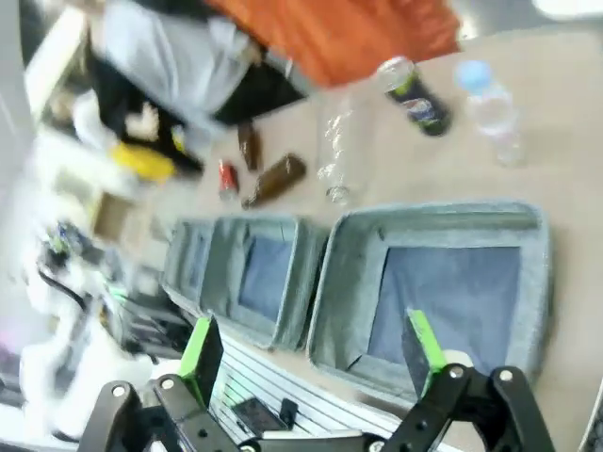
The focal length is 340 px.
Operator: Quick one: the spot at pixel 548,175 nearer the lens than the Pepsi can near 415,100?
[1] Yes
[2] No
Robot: 1
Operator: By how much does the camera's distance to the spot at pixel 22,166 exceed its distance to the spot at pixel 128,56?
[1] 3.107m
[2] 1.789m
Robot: 1
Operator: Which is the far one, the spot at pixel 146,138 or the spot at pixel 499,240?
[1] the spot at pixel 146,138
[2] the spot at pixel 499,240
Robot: 1
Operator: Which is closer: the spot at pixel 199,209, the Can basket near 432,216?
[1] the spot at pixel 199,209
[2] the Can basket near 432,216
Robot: 2
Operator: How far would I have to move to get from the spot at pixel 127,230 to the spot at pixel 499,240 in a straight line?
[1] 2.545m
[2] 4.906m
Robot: 1
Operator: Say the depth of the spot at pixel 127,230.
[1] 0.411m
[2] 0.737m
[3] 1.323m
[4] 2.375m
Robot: 4
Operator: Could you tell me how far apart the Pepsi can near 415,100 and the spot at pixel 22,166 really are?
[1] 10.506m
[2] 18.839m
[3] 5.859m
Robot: 3
